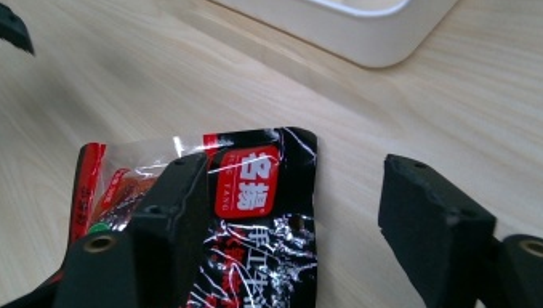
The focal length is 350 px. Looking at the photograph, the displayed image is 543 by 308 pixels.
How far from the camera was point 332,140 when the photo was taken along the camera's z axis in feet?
0.665

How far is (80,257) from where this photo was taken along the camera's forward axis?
61 millimetres

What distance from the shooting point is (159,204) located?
74 mm

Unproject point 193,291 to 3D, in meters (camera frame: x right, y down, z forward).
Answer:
(-0.038, 0.066, 0.166)

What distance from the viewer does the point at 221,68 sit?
0.256m

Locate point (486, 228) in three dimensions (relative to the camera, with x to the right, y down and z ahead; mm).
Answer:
(42, 15, 69)

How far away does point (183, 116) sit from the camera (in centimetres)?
24.3

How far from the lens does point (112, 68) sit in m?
0.293

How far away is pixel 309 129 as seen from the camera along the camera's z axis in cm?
21.0

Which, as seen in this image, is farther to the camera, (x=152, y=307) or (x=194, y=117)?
(x=194, y=117)

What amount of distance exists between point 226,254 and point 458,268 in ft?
0.395

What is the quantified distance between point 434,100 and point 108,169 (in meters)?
0.203

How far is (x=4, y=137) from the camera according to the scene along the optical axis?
0.290 meters

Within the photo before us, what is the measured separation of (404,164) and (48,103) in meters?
0.308

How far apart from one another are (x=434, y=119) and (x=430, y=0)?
0.062 m

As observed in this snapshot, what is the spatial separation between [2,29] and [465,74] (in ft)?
0.836

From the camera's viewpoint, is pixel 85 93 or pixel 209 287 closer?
pixel 209 287

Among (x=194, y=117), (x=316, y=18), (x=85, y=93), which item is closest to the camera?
(x=316, y=18)

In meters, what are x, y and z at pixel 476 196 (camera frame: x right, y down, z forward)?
(0.097, 0.020, 0.168)

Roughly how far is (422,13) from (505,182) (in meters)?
0.094

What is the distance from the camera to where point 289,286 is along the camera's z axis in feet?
0.526

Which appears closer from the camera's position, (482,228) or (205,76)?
(482,228)

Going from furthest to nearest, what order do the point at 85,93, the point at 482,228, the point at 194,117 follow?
the point at 85,93 → the point at 194,117 → the point at 482,228
